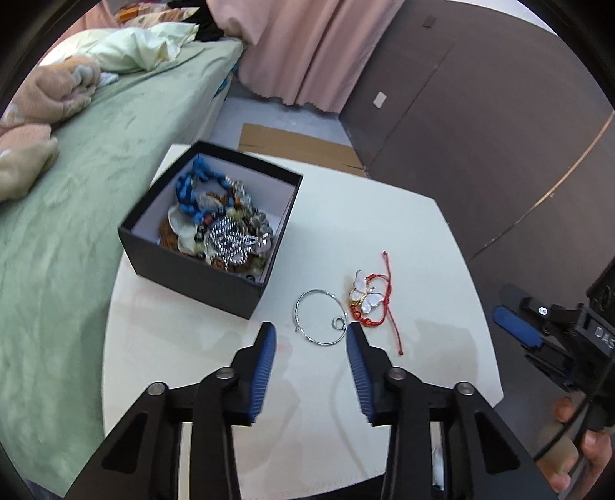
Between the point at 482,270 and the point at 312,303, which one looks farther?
the point at 482,270

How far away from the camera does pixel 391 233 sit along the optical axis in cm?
28.8

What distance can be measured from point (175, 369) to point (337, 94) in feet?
5.585

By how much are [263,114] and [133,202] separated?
1332 millimetres

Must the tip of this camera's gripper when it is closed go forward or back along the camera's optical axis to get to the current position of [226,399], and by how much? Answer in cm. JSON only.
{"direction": "back", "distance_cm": 6.5}

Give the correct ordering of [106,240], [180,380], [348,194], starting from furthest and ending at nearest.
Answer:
[348,194], [106,240], [180,380]

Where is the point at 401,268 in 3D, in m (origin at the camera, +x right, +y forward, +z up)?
(0.108, 0.263, -0.001)

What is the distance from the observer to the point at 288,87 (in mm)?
1185

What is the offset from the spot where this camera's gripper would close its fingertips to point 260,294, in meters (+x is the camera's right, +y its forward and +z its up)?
(-0.028, 0.003, 0.019)

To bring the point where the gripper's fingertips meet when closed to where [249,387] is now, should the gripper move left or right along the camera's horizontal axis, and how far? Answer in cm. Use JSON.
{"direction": "left", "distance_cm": 2.0}

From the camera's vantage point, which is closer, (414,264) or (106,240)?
(106,240)

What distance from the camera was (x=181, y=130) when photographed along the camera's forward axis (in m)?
0.310

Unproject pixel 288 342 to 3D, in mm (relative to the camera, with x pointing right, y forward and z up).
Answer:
(-16, 176, -58)

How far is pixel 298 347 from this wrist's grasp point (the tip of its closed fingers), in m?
0.054

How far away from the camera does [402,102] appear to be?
2.885ft

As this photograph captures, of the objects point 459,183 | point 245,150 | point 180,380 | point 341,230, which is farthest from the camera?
point 245,150

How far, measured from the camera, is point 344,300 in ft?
0.703

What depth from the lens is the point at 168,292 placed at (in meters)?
0.158

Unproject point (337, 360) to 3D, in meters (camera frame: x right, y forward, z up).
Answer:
(0.023, 0.181, -0.076)

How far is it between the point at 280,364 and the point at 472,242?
708 mm

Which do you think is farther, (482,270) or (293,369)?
(482,270)

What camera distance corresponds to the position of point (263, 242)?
0.573ft

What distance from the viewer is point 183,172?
6.62 inches

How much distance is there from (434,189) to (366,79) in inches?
39.17

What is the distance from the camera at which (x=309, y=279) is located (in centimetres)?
21.2

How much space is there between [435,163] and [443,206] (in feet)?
0.584

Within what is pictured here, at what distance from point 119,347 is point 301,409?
142mm
